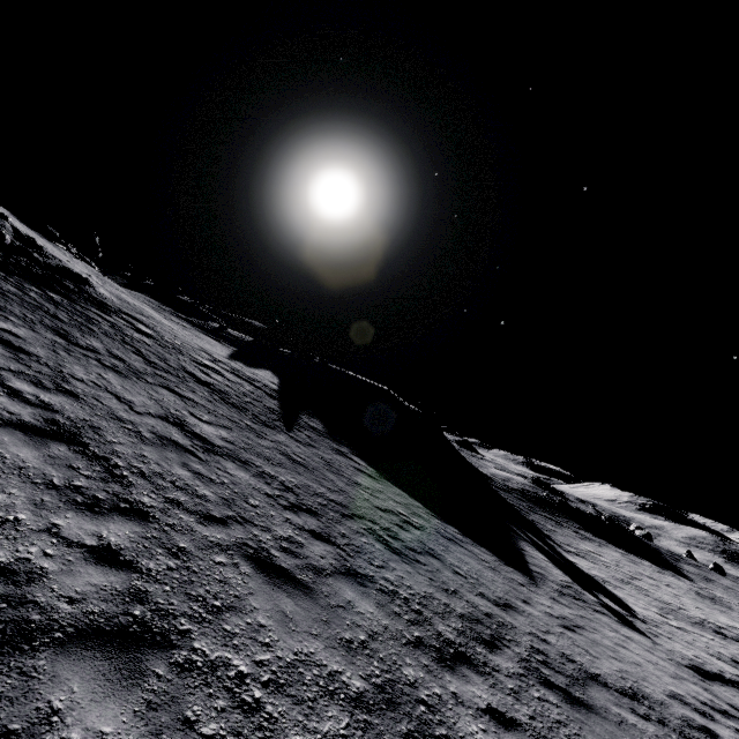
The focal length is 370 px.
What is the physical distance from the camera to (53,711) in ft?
9.27

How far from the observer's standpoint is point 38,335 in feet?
33.4

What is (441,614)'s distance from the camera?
736cm

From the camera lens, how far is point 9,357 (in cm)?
804

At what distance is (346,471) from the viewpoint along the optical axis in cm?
1379

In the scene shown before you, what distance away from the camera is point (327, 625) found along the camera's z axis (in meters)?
5.34

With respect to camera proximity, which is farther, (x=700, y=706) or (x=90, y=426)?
(x=700, y=706)

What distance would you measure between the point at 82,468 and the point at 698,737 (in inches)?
509

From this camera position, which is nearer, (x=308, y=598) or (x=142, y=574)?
(x=142, y=574)

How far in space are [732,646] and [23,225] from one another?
45.0 meters

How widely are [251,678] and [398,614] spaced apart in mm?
3338

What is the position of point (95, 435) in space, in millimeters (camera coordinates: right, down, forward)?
(-5094, 1233, 6863)

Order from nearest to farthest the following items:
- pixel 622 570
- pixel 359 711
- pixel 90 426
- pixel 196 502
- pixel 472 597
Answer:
pixel 359 711
pixel 196 502
pixel 90 426
pixel 472 597
pixel 622 570

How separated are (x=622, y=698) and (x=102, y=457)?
1133 centimetres

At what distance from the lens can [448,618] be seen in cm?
737

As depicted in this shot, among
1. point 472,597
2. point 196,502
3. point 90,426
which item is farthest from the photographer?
point 472,597

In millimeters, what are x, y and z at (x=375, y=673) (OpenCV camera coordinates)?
(85, 4066, 4938)

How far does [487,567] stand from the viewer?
1181 cm

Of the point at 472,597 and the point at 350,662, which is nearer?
the point at 350,662

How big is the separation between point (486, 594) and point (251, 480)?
6742mm

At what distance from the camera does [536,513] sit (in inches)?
1404

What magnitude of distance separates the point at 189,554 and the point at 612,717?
8.14m

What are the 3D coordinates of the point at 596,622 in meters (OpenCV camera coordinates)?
(7.23, 8.08, 11.78)
